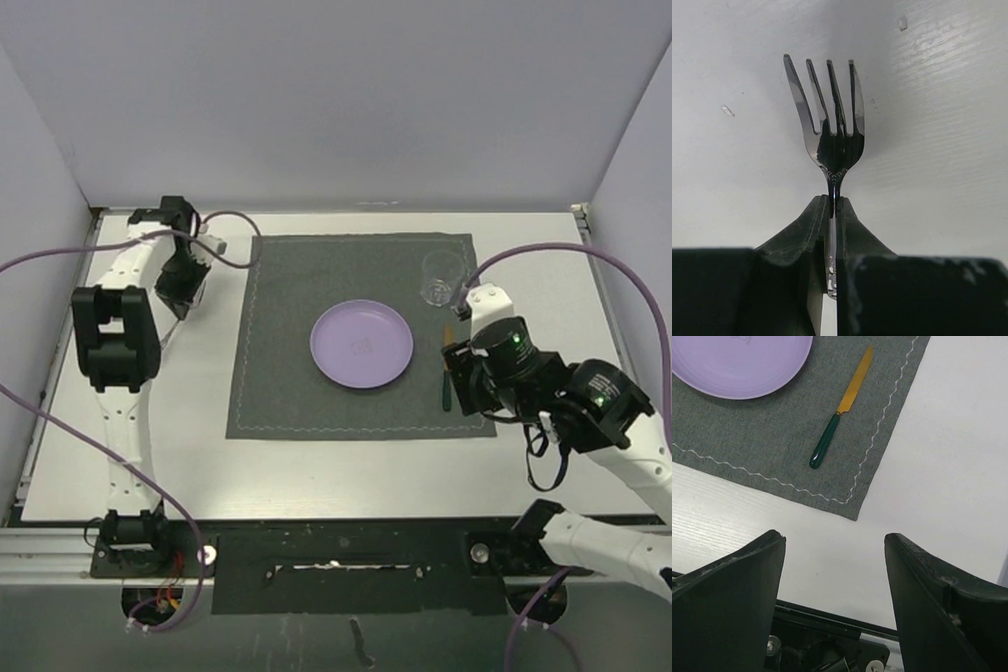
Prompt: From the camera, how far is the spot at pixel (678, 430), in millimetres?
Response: 348 mm

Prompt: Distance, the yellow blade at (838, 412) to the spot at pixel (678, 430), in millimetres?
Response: 213 mm

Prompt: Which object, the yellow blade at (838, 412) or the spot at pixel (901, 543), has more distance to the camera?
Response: The yellow blade at (838, 412)

